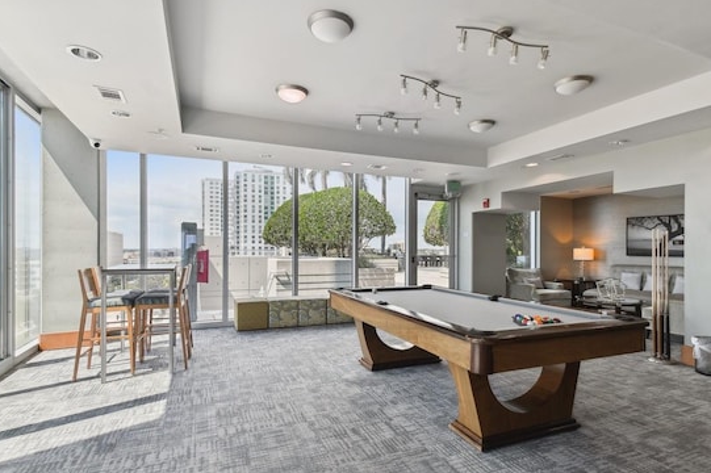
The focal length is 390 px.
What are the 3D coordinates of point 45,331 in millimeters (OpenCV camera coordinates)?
(-3714, 1137, 4561)

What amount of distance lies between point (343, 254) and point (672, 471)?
5417 millimetres

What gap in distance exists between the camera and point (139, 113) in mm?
3452

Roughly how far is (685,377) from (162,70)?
5.31 m

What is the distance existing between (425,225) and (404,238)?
0.55 metres

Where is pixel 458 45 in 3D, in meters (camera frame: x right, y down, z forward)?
(0.70, -1.33, 2.72)

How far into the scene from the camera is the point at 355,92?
357 cm

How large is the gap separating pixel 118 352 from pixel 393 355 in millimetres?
3165

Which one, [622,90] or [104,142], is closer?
[622,90]

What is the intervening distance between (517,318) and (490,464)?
961mm

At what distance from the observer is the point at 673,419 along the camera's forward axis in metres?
2.91

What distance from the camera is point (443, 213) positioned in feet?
26.5

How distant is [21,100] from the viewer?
13.6 feet

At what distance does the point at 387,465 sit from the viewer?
7.37ft

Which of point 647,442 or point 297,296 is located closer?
point 647,442

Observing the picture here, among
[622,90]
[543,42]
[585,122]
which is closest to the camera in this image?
[543,42]

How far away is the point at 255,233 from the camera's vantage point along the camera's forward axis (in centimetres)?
643

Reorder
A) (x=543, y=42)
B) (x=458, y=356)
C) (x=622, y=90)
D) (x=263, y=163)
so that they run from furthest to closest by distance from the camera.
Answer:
(x=263, y=163) > (x=622, y=90) > (x=543, y=42) > (x=458, y=356)

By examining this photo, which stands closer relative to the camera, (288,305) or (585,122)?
(585,122)

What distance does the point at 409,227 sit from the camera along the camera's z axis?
7.65 m

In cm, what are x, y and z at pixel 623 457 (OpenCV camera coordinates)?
(158, 130, 237)

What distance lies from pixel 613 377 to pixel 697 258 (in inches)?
64.8

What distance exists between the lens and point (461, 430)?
2.60 meters
